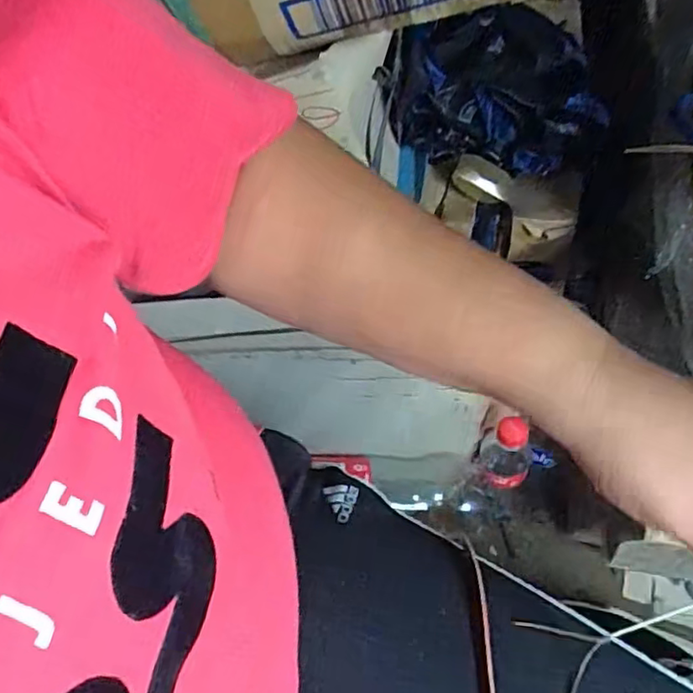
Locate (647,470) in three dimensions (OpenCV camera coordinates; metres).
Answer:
(0.109, 0.045, 0.222)

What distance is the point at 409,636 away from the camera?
264mm

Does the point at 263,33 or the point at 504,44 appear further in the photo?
the point at 504,44

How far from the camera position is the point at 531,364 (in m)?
0.230

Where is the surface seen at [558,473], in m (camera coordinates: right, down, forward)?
(0.245, 0.148, 0.707)

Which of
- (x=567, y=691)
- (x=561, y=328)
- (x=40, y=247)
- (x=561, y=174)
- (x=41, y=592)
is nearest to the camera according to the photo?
(x=41, y=592)

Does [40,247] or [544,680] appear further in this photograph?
[544,680]

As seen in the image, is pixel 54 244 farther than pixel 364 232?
No

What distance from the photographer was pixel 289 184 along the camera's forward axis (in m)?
0.257

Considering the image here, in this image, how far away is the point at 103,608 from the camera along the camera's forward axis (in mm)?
130

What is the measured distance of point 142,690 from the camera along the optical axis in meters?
0.141

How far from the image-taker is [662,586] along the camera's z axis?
68.4 centimetres

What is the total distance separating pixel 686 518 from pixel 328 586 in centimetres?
14.7

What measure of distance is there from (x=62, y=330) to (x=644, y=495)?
0.677 feet

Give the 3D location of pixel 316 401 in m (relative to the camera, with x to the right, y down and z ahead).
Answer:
(-0.031, 0.056, 0.612)

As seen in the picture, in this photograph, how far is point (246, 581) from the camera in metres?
0.202

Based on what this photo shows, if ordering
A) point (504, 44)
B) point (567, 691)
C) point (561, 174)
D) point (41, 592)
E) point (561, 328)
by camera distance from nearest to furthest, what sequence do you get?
point (41, 592) < point (561, 328) < point (567, 691) < point (504, 44) < point (561, 174)

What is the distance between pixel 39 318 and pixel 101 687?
0.085 m

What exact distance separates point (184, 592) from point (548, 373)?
0.147 m

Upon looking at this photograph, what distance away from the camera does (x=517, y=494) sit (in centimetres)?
73.0

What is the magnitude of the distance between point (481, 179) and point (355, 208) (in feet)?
0.894

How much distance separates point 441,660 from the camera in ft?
0.853

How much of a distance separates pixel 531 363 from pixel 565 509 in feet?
1.802
